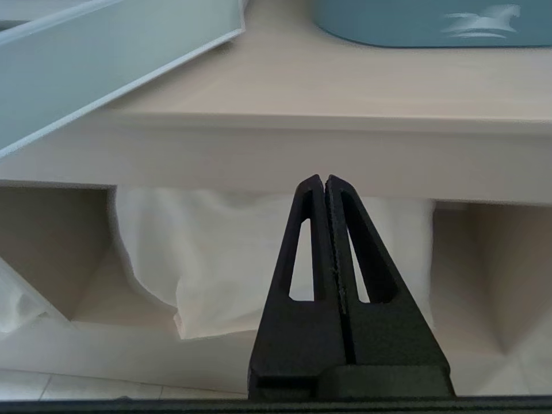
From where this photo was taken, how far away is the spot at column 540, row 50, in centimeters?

35.5

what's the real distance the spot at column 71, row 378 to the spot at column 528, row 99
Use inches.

48.5

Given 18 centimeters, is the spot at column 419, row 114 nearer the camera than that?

no

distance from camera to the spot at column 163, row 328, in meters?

0.724

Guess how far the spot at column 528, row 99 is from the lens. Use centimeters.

30.2

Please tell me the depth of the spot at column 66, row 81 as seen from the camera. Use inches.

10.4

